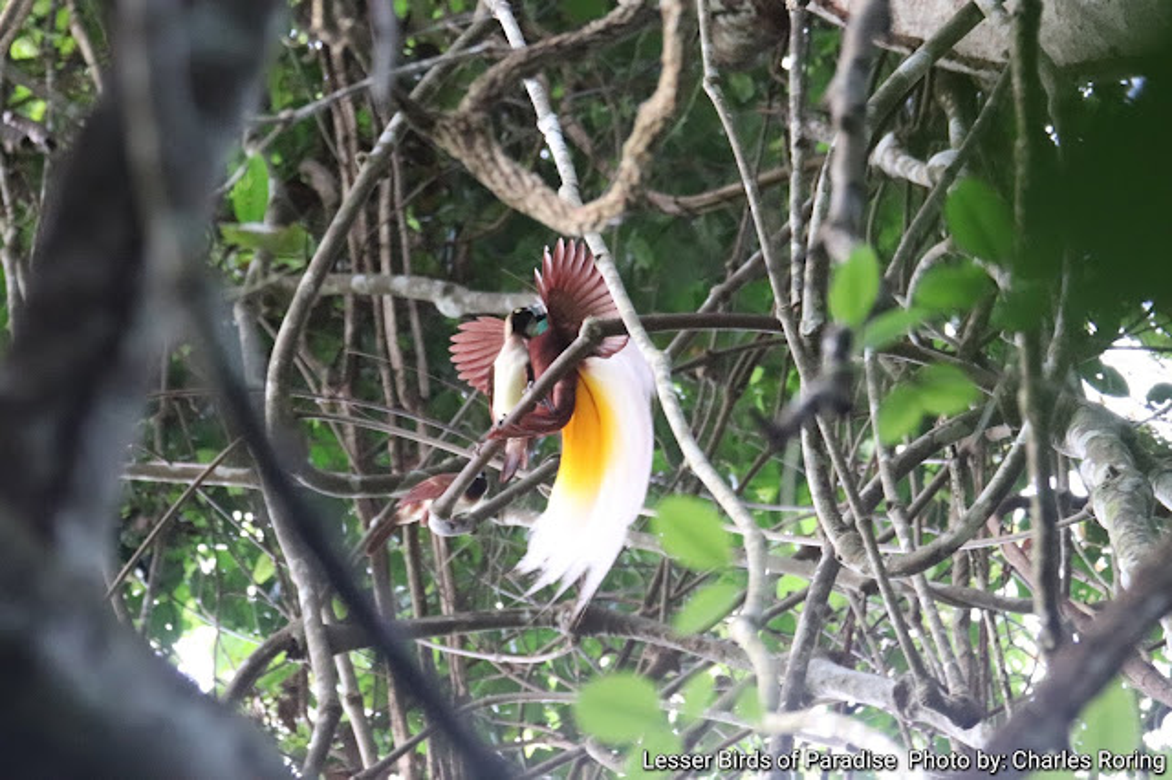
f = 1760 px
For the lesser bird of paradise at column 577, row 412, the width is 0.20 m.
The distance from the camera to the lesser bird of paradise at column 577, row 412 is 2.13 m.
